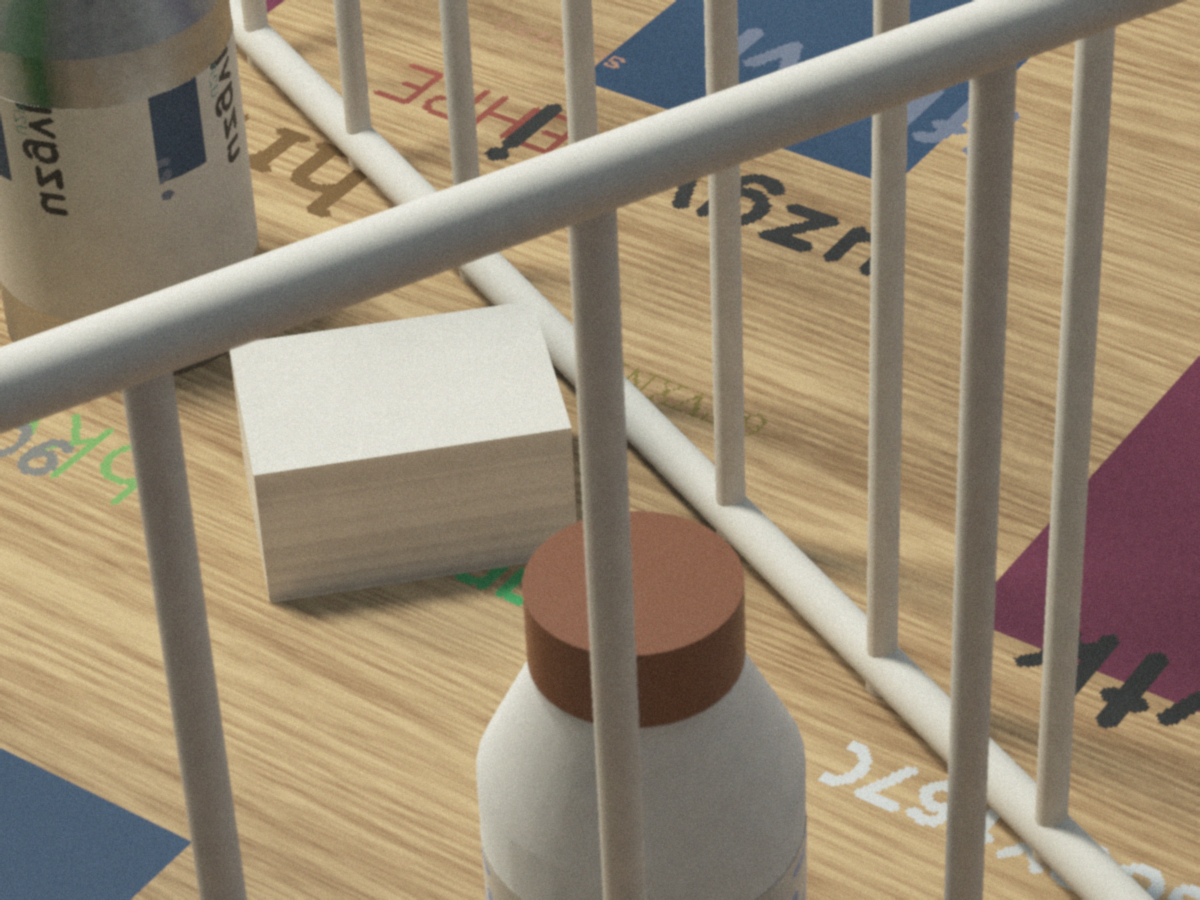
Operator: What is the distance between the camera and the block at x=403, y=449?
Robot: 62.7 centimetres from the camera.
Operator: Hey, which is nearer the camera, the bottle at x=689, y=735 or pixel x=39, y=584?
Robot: The bottle at x=689, y=735 is nearer the lens.
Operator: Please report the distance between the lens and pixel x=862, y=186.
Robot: About 74.0 centimetres.
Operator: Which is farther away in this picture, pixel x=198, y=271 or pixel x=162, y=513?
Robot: Pixel x=198, y=271, I'd say.
